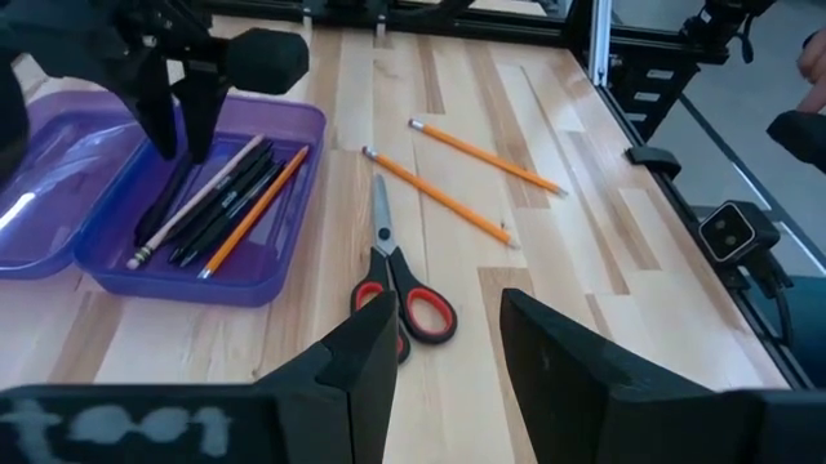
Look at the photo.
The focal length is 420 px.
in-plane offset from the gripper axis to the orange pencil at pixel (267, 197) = Left by 0.140 metres; down by 0.037 metres
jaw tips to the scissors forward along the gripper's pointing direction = 0.226 metres
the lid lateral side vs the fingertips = Left
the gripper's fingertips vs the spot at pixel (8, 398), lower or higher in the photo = Higher
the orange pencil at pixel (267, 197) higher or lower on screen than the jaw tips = Higher
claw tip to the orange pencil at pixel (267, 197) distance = 0.295 metres
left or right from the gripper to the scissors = Left
